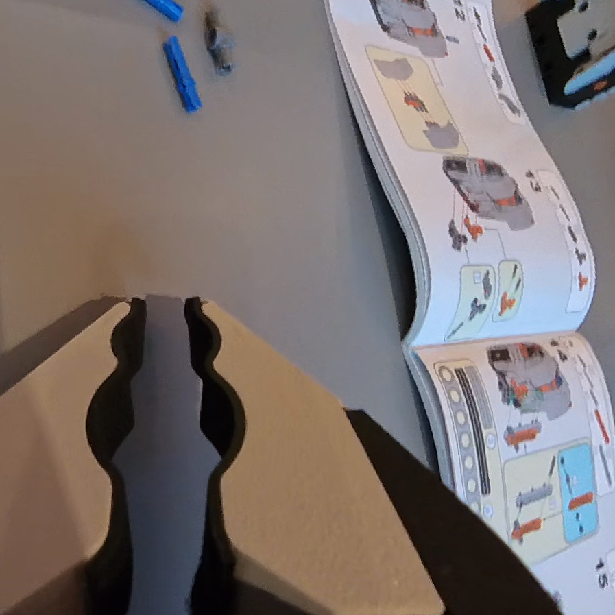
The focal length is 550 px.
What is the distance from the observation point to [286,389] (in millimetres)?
101

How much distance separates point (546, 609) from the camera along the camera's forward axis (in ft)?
0.231

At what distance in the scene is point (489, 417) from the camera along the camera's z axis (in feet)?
0.752

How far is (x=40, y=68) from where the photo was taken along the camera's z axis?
15.0 centimetres

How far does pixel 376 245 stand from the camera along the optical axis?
0.753 feet

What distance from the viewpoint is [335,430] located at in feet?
0.306

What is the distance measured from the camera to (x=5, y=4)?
14.8cm
